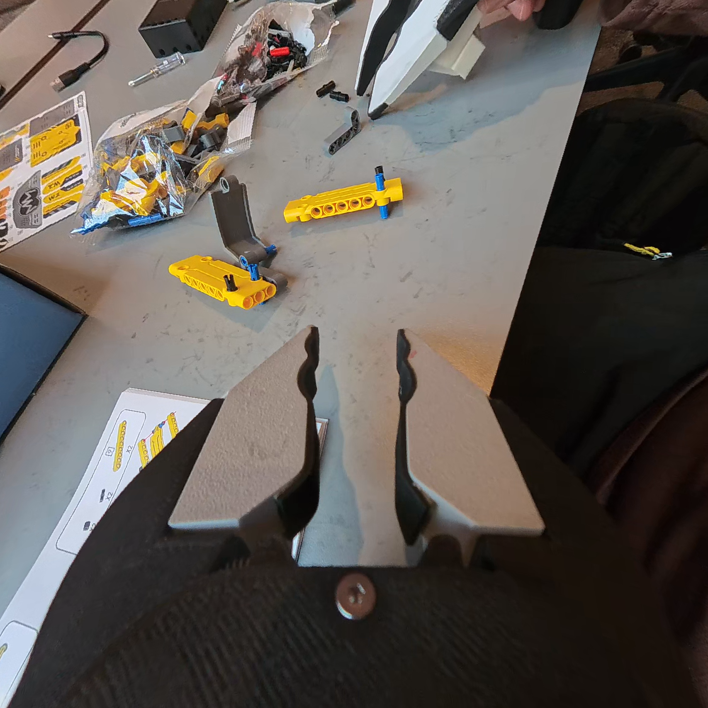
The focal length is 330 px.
Prompt: Tell me how far into the scene point (475, 520) sits, measured from the camera.
Response: ~6.2 centimeters

Prompt: Does point (104, 374) lie beyond 9 centimeters of the camera? Answer yes or no.
Response: yes

Prompt: Looking at this photo, is point (501, 446) farther from the camera than point (572, 276)? Answer yes or no.
Response: no

Prompt: Would you say point (617, 87) is behind point (452, 517), depth-wise, from the camera's view? Answer yes or no.
Response: yes

Prompt: Say the depth of point (470, 280).
Response: ~17.9 centimeters

